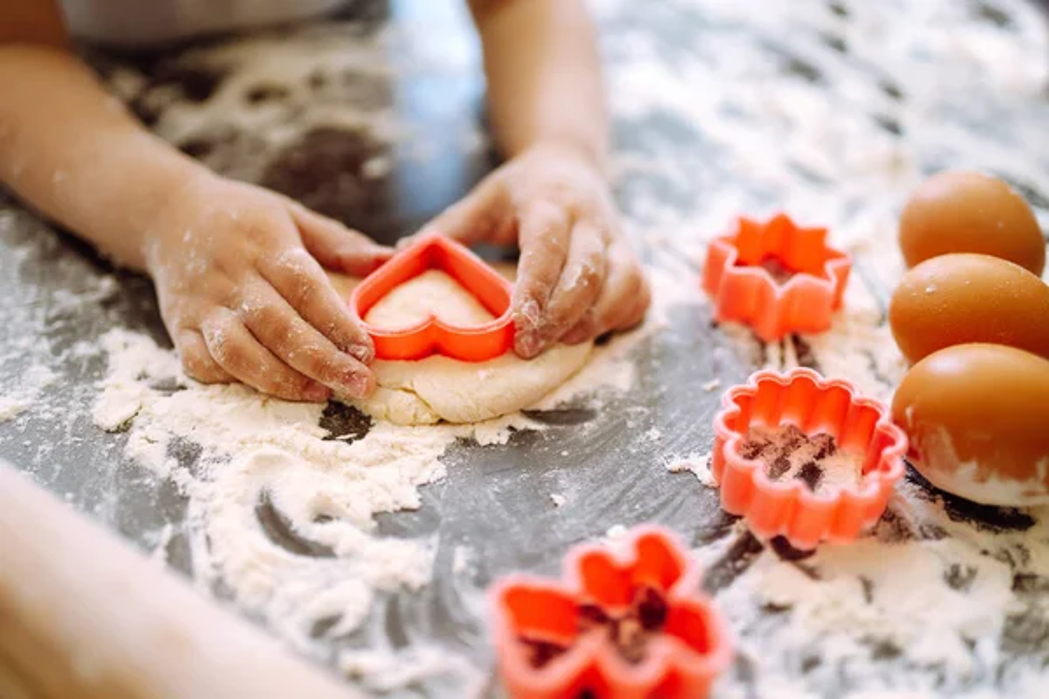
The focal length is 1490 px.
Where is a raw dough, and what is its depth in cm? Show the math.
Pixel: (450, 374)
Edges: (336, 287), (556, 387)
Size in pixels = sqrt((556 - 336)^2 + (387 - 287)^2) = 242 px
Real size: about 8.1 cm
Distance = focal length * real size / size in pixels = 1490 * 8.1 / 242 = 49.9 cm
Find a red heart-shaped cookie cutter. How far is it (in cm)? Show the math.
Pixel: (434, 325)
Edges: (354, 290), (511, 317)
Size in pixels = sqrt((511 - 354)^2 + (317 - 290)^2) = 159 px
Real size: about 5.4 cm
Distance = focal length * real size / size in pixels = 1490 * 5.4 / 159 = 50.6 cm
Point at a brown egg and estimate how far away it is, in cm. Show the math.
Pixel: (971, 221)
Edges: (904, 210), (1041, 233)
Size in pixels = sqrt((1041 - 904)^2 + (233 - 210)^2) = 139 px
Real size: about 4.8 cm
Distance = focal length * real size / size in pixels = 1490 * 4.8 / 139 = 51.5 cm
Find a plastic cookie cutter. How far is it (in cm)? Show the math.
Pixel: (805, 456)
Edges: (714, 427), (894, 486)
Size in pixels = sqrt((894 - 714)^2 + (486 - 427)^2) = 189 px
Real size: about 6.1 cm
Distance = focal length * real size / size in pixels = 1490 * 6.1 / 189 = 48.1 cm
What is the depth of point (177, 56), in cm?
67.9
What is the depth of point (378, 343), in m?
0.491
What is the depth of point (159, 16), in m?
0.670
